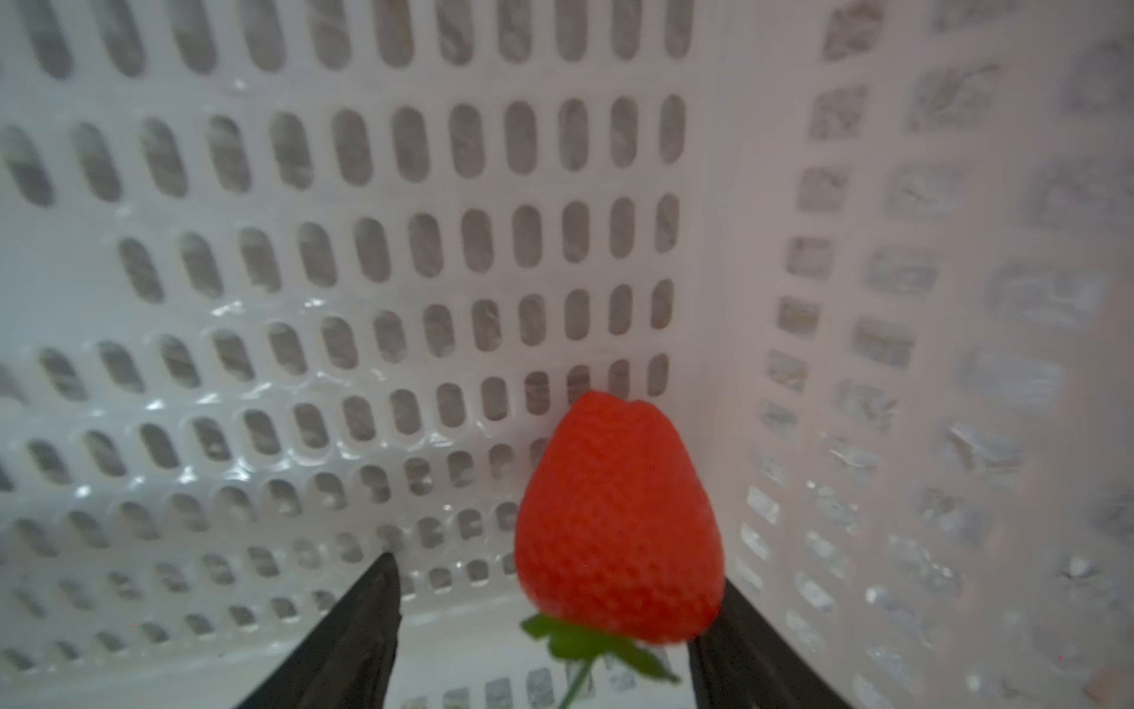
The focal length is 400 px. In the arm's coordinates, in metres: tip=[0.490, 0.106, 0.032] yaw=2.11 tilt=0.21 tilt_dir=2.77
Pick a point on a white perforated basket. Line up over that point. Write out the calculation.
White perforated basket: pixel (364, 225)
Going straight down, the gripper lands at: (547, 575)
Error right in the picture ≈ -0.035 m
Error up in the picture ≈ 0.074 m
Picture right, in the arm's axes = (cos(yaw), sin(yaw)) = (cos(2.11), sin(2.11)) = (-0.513, 0.858)
Picture up, in the arm's axes = (-sin(yaw), cos(yaw)) = (-0.858, -0.513)
Move = error right * picture right + error up * picture up = -0.035 * (-0.513, 0.858) + 0.074 * (-0.858, -0.513) = (-0.046, -0.068) m
New position = tip + move = (0.490, 0.106) + (-0.046, -0.068) = (0.444, 0.038) m
Distance to move = sqrt((-0.046)^2 + (-0.068)^2) = 0.082 m
Lined up to begin with (within 0.02 m)? 0.082 >= 0.02, so no
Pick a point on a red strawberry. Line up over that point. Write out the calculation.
Red strawberry: pixel (620, 555)
Going straight down, the gripper lands at: (547, 575)
Error right in the picture ≈ 0.009 m
Error up in the picture ≈ 0.026 m
Picture right, in the arm's axes = (cos(yaw), sin(yaw)) = (cos(2.11), sin(2.11)) = (-0.513, 0.858)
Picture up, in the arm's axes = (-sin(yaw), cos(yaw)) = (-0.858, -0.513)
Move = error right * picture right + error up * picture up = 0.009 * (-0.513, 0.858) + 0.026 * (-0.858, -0.513) = (-0.027, -0.006) m
New position = tip + move = (0.490, 0.106) + (-0.027, -0.006) = (0.463, 0.100) m
Distance to move = sqrt((-0.027)^2 + (-0.006)^2) = 0.028 m
Lined up to begin with (within 0.02 m)? 0.028 >= 0.02, so no
